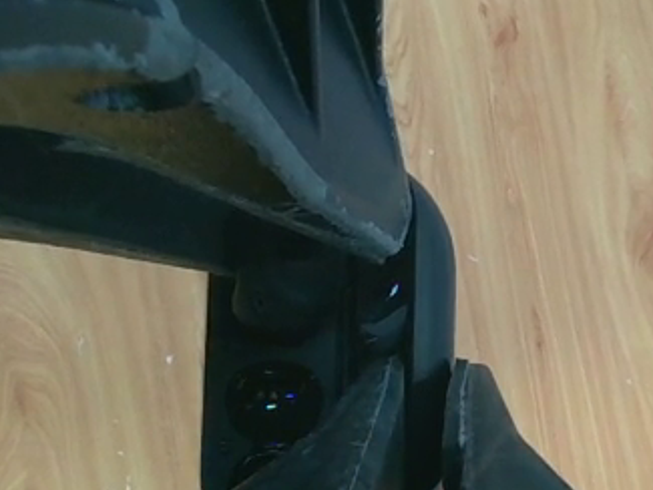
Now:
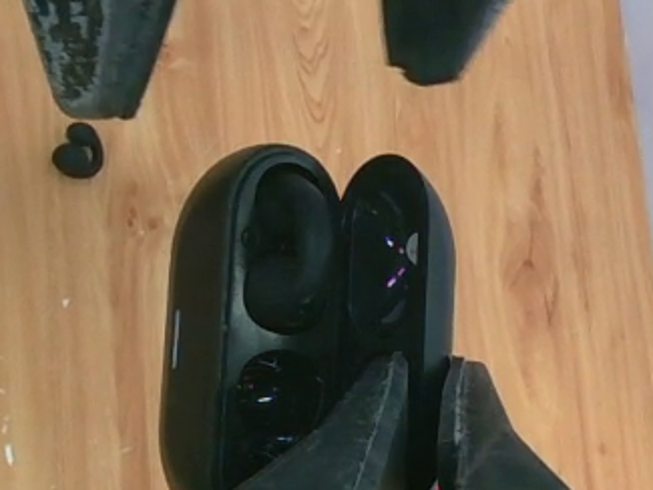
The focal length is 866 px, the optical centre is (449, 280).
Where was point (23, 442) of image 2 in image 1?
out of view
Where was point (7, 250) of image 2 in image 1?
[108, 318]
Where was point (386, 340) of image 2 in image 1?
moved
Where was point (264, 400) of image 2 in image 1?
moved
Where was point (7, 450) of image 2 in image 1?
out of view
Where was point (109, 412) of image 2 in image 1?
hidden
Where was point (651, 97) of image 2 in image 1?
out of view
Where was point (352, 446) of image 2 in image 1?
on the gripper
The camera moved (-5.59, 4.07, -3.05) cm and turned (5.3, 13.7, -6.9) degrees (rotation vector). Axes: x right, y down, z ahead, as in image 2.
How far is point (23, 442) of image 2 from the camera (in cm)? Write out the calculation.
Match in image 1: out of view, so can't triangulate
Depth ≈ 36.7 cm
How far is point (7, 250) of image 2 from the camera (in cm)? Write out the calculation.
Match in image 1: (108, 318)
Lens distortion: small
Without the rotation = (108, 318) rotated by (-5.3, -13.7, 6.9) degrees = (-173, 349)
Parallax in x = -173 - 7 = -180 px
Pixels from centre = -173 - 449 = -622 px
Depth = (focal length * move right - pixels from centre * move ahead) / parallax = (866 * (-5.59) - (-622) * (-3.05)) / (-180) = (-4840.94 - 1897.1) / (-180) = -6738.04 / (-180) = 37.4 cm
